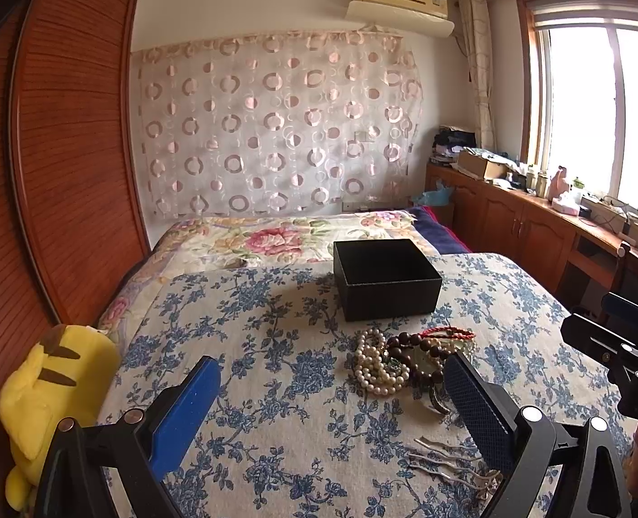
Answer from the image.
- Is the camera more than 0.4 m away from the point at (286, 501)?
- No.
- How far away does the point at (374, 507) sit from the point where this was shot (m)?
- It's roughly 0.147 m from the lens.
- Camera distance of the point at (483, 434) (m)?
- Maybe 0.064 m.
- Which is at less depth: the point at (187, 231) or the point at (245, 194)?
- The point at (187, 231) is in front.
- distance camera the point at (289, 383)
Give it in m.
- Looks like 0.267 m.
